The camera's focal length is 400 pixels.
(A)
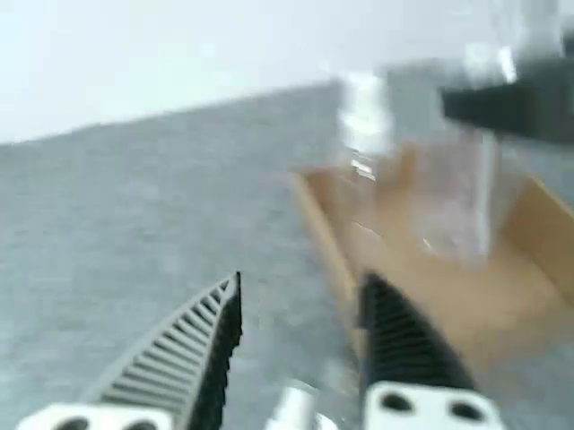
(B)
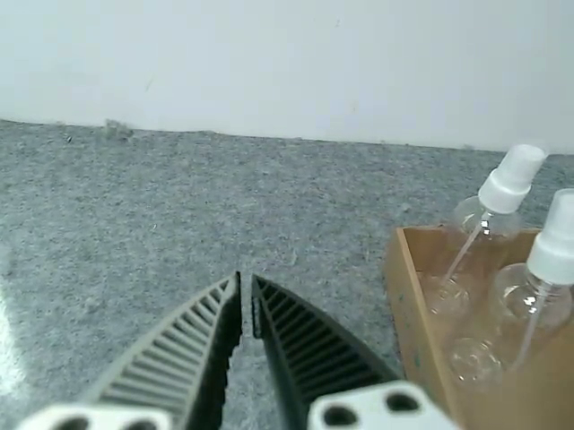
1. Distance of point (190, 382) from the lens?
0.083 m
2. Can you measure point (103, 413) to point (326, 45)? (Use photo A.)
0.574 m
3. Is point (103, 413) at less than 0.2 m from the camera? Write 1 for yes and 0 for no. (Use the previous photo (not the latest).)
1
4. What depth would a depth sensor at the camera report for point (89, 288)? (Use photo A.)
0.354 m
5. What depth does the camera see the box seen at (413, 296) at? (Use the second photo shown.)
0.324 m
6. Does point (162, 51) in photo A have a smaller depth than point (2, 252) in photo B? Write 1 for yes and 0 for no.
0
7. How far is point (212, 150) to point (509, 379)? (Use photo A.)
0.361 m
